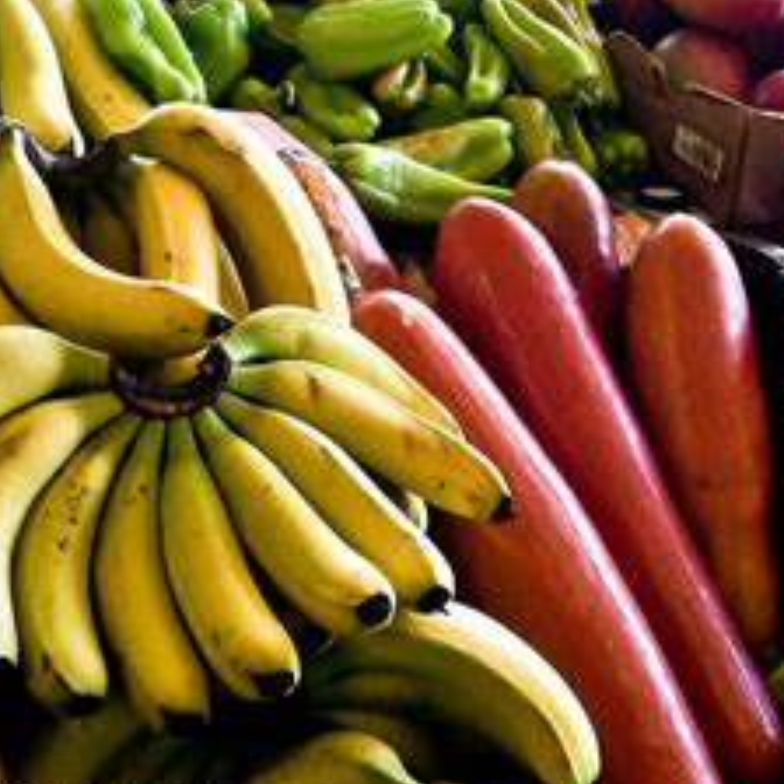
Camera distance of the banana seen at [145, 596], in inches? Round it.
40
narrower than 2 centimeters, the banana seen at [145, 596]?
no
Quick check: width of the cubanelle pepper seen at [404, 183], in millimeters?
42
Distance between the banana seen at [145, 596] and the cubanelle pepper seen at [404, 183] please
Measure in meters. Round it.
0.54
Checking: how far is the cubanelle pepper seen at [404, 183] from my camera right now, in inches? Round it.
60
